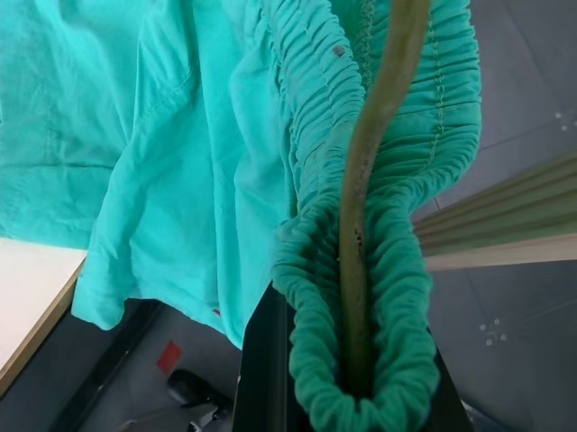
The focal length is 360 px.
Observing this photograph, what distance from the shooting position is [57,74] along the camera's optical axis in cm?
20.2

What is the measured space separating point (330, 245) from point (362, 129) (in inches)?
0.87

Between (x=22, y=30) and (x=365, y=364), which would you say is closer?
(x=365, y=364)

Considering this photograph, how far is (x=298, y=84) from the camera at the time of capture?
4.04 inches

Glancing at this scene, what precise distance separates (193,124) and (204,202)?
0.042 metres

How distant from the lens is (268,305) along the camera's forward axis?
0.064 metres

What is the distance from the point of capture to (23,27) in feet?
0.675

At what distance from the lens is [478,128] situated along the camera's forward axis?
9.1 centimetres

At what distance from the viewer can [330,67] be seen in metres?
0.096

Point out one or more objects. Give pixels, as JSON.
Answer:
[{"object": "wire hanger", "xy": [357, 179]}]

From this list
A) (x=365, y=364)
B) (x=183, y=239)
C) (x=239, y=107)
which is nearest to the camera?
(x=365, y=364)

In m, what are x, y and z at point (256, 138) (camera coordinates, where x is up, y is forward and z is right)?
(0.031, 0.142, -0.011)

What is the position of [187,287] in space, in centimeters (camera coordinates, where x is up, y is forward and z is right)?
(-4.2, 20.6, -5.6)

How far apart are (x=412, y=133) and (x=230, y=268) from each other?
0.120m

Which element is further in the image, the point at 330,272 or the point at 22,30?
the point at 22,30

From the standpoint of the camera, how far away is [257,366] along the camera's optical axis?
0.059 metres

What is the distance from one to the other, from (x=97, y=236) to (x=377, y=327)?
7.16 inches

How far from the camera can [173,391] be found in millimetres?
745
